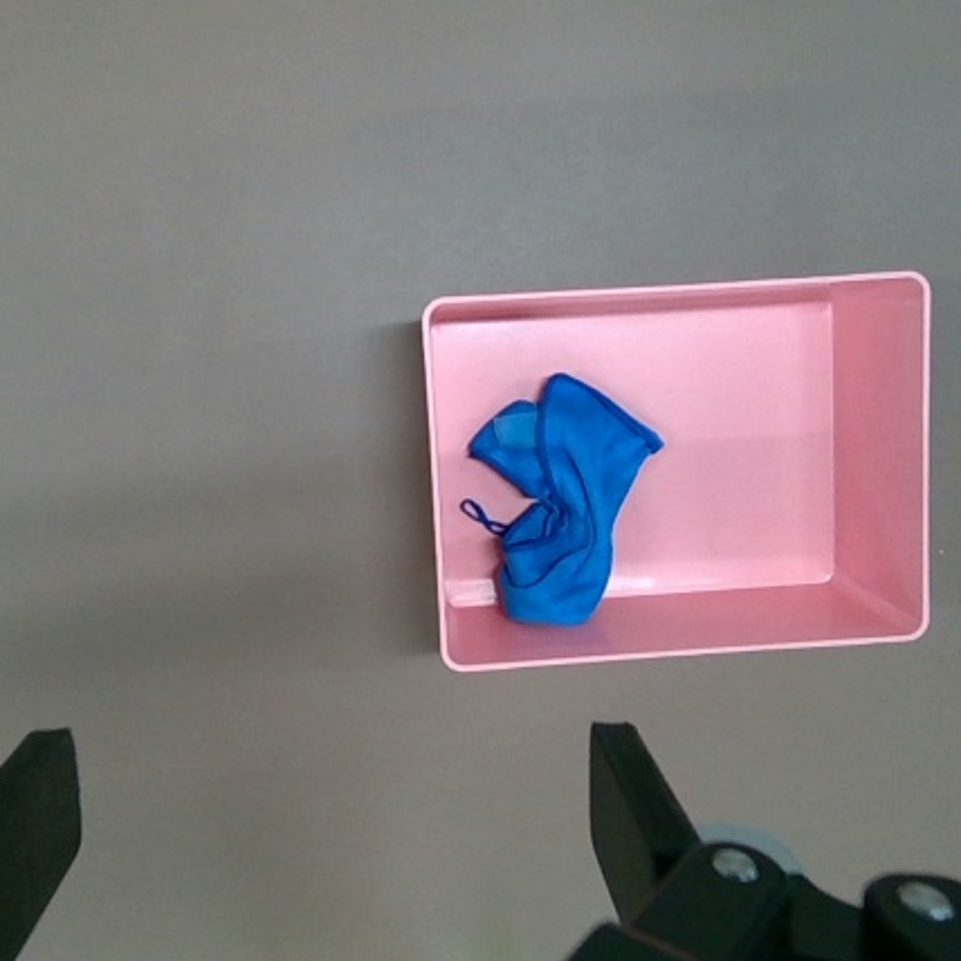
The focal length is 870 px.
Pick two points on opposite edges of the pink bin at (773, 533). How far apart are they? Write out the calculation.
Real span ~ 33.1 cm
Edge pixels: (434, 485), (925, 458)
Span in pixels = sqrt((925 - 434)**2 + (485 - 458)**2) = 492 px
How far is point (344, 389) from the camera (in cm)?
64.2
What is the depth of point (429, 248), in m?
0.631
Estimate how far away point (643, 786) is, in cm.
12.5
